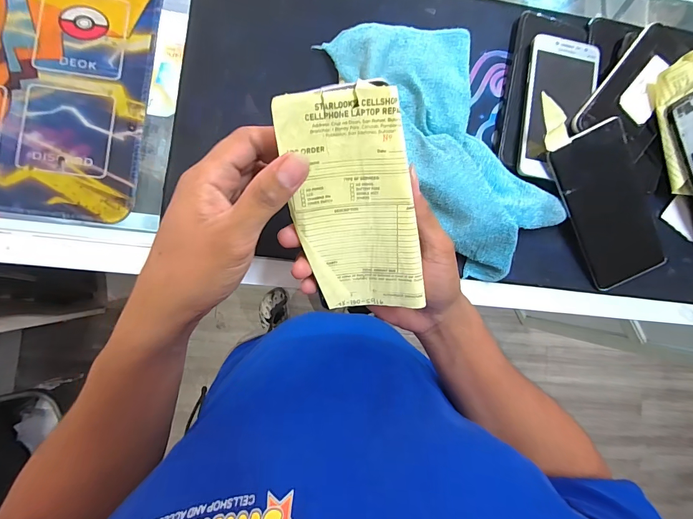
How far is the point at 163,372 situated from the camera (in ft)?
0.820

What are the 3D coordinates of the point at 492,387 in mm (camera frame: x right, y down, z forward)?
(135, 118, 324)

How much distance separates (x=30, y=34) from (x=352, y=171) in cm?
33.0

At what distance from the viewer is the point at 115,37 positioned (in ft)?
1.043

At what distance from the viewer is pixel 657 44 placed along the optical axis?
34.8 cm

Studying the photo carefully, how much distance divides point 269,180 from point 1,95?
29.2 cm

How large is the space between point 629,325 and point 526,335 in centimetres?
61.8

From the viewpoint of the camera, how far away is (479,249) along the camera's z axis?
32.4 centimetres

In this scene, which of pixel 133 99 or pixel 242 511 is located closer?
pixel 242 511

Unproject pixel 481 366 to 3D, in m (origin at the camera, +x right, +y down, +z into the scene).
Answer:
(0.123, 0.097, 0.319)

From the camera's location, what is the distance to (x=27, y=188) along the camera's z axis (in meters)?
0.302

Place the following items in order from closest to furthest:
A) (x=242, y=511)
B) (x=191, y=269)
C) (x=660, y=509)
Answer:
(x=242, y=511) → (x=191, y=269) → (x=660, y=509)

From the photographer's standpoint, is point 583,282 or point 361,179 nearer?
point 361,179

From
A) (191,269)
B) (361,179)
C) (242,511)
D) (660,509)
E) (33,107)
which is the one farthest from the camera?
(660,509)

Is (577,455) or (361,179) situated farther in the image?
(577,455)

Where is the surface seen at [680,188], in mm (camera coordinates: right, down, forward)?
(345, -74, 358)

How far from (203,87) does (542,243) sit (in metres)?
0.364

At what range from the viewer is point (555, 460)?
1.051ft

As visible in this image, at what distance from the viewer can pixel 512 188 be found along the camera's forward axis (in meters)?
0.335

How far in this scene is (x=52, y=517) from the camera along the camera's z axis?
239 mm

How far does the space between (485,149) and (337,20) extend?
0.192m

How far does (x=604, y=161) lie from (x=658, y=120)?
0.265 ft

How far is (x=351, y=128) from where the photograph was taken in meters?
0.217
